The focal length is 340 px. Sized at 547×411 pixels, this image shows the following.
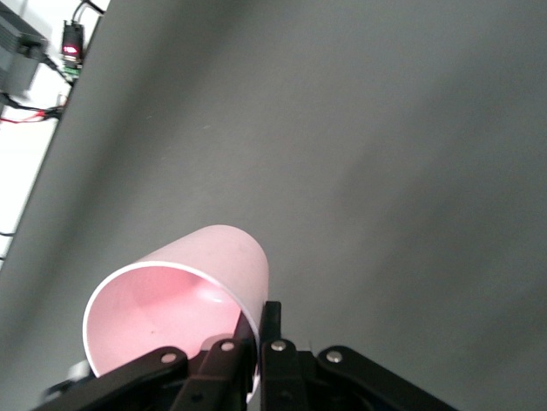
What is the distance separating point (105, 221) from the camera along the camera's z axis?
26.44 inches

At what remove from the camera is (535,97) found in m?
0.473

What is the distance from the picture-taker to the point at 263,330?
0.440 ft

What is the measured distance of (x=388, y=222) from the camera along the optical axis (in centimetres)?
56.3

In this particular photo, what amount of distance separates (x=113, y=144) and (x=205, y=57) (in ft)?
0.774

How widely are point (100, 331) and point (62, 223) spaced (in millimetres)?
640

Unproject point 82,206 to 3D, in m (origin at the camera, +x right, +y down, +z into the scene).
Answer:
(-0.382, 0.002, 0.674)

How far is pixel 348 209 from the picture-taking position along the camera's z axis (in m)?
0.570

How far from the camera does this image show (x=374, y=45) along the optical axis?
19.52 inches

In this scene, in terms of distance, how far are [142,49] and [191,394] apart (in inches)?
23.69

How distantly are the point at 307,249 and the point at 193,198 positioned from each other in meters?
0.226

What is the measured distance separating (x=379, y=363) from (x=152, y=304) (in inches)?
22.65

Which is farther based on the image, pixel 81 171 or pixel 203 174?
pixel 81 171

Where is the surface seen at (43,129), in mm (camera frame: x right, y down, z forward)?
(-438, -145, 642)

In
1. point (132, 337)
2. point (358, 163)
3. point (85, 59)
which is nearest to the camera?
point (132, 337)

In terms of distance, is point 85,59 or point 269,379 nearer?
point 269,379

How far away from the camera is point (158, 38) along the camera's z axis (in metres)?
0.555

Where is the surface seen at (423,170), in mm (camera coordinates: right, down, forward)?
(238, -55, 530)

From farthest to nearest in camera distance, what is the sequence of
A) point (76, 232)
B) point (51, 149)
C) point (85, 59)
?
point (76, 232) → point (51, 149) → point (85, 59)

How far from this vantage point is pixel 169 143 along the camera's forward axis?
60.1 centimetres

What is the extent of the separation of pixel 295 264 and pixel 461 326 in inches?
12.26

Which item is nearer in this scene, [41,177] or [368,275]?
[368,275]

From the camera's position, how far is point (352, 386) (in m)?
0.097
